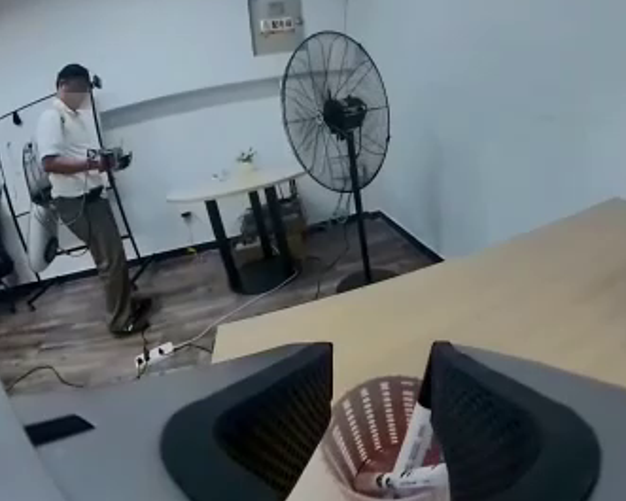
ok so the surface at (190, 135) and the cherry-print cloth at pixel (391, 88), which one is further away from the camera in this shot Not found.
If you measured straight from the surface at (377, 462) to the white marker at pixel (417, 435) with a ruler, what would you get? 91 millimetres.
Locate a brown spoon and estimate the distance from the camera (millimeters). Not found.
